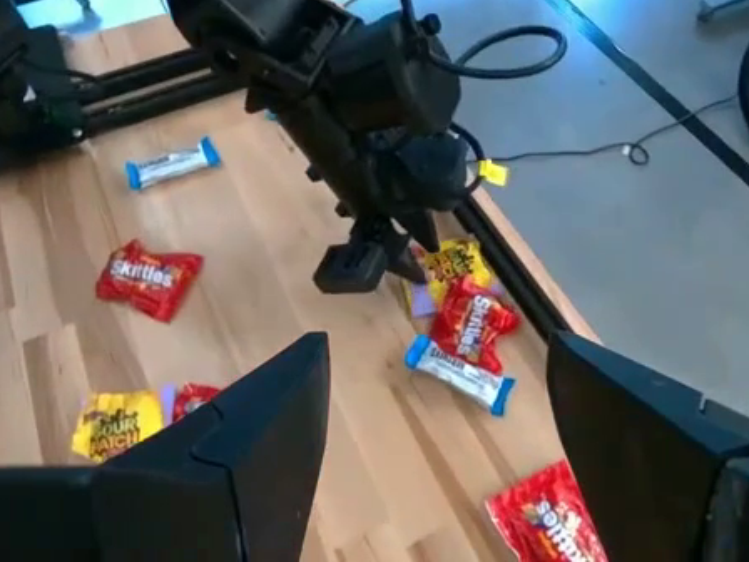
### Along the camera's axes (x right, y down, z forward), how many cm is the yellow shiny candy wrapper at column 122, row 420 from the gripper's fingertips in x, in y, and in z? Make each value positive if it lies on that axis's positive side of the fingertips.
(-22.4, 10.6, 31.3)

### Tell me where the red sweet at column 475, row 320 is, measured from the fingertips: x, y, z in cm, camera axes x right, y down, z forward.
(5.9, 3.2, 36.1)

